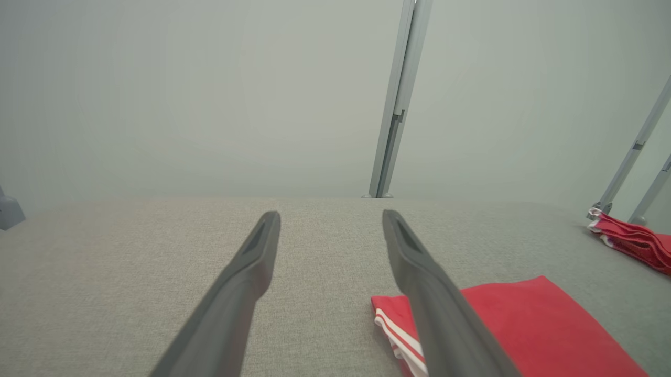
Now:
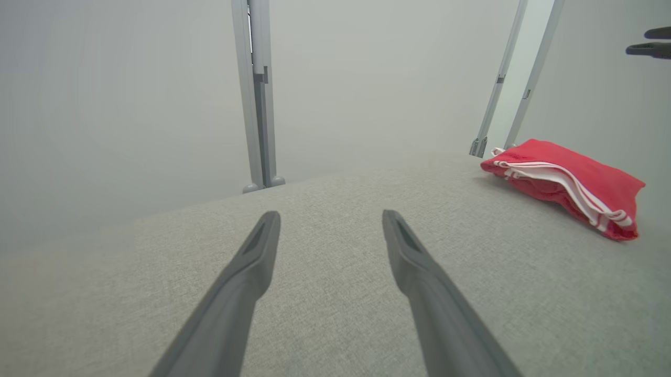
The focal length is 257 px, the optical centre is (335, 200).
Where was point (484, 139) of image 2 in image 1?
[608, 205]
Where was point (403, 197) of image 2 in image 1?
[497, 226]
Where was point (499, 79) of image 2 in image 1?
[636, 146]
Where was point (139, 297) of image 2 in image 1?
[331, 232]
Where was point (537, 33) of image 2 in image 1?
out of view
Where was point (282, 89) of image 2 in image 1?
[411, 127]
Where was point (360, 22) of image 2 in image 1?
[490, 82]
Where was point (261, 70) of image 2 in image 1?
[399, 112]
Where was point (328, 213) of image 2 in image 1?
[437, 221]
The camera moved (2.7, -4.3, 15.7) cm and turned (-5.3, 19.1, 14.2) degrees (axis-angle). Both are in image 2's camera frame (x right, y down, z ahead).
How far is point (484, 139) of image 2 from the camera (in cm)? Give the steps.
In image 1: (608, 205)
Lens distortion: too large to triangulate
Estimated depth ≈ 109.6 cm
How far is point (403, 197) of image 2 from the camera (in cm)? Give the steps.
In image 1: (497, 226)
Lens distortion: small
Corrected for the turn = (497, 226) rotated by (5.3, -19.1, -14.2) degrees = (394, 175)
Shift in y = 175 − 197 = -22 px
Pixels from centre = 175 − 200 = -25 px
Depth = (focal length × move down − pixels from centre × move ahead) ÷ shift = (257 × (-4.3) − (-25) × 15.7) ÷ (-22) = (-1105.1 − (-392.5)) ÷ (-22) = -712.6 ÷ (-22) = 32.4 cm
